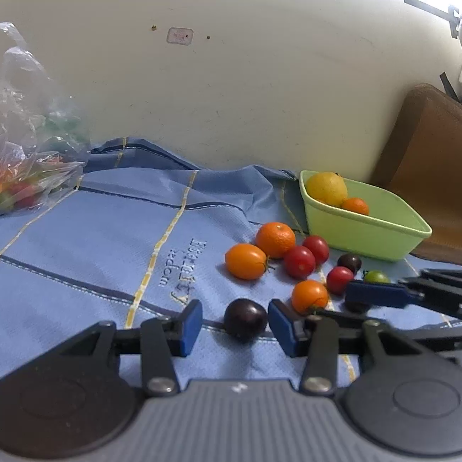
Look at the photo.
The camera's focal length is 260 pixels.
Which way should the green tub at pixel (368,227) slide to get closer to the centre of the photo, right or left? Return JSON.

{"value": "left"}

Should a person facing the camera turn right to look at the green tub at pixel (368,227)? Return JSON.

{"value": "no"}

